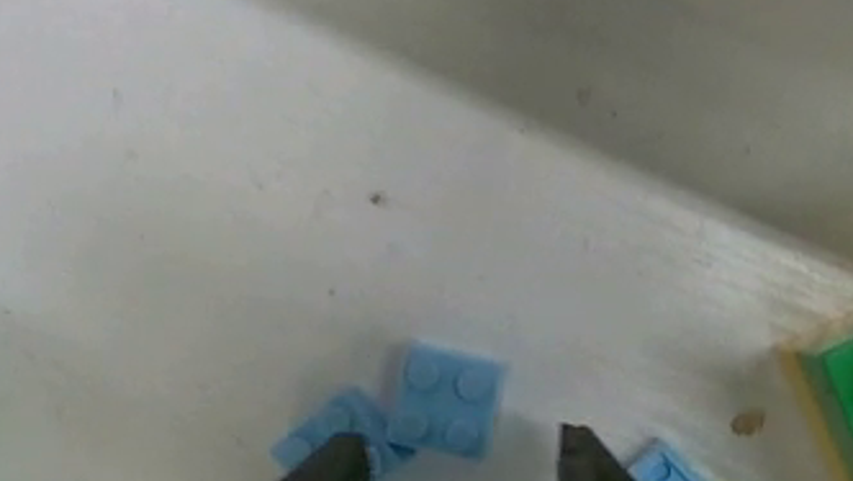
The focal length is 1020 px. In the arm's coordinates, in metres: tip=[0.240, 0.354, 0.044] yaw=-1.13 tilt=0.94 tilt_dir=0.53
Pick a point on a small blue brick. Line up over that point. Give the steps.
Small blue brick: pixel (445, 410)
Going straight down, the gripper lands at: (479, 445)
Offset right in the picture ≈ -0.006 m
Offset up in the picture ≈ 0.006 m
Picture right, in the arm's axes = (cos(yaw), sin(yaw)) = (cos(-1.13), sin(-1.13)) = (0.427, -0.904)
Picture up, in the arm's axes = (-sin(yaw), cos(yaw)) = (0.904, 0.427)
Move = offset right × picture right + offset up × picture up = -0.006 × (0.427, -0.904) + 0.006 × (0.904, 0.427) = (0.003, 0.008) m
Goal = tip + move = (0.240, 0.354) + (0.003, 0.008) = (0.243, 0.362) m
Length of the move = √(0.003² + 0.008²) = 0.009 m
Lined up already (within 0.02 m)? 0.009 < 0.02, so yes
